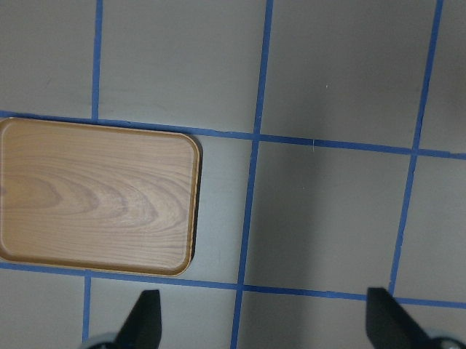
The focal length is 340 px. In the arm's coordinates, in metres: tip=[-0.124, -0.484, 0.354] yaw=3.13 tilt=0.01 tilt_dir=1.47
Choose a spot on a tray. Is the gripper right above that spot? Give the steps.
Tray: pixel (100, 198)
Where the gripper would land: (243, 185)
Offset right in the picture ≈ -0.219 m
Offset up in the picture ≈ -0.019 m
Picture right, in the arm's axes = (cos(yaw), sin(yaw)) = (cos(3.13), sin(3.13)) = (-1.000, 0.012)
Picture up, in the arm's axes = (-sin(yaw), cos(yaw)) = (-0.012, -1.000)
Move = offset right × picture right + offset up × picture up = -0.219 × (-1.000, 0.012) + (-0.019) × (-0.012, -1.000) = (0.219, 0.016) m
New position = tip + move = (-0.124, -0.484) + (0.219, 0.016) = (0.095, -0.468) m
Distance to move = √(0.219² + 0.016²) = 0.220 m
Lined up (within 0.02 m)? 0.220 ≥ 0.02, so no
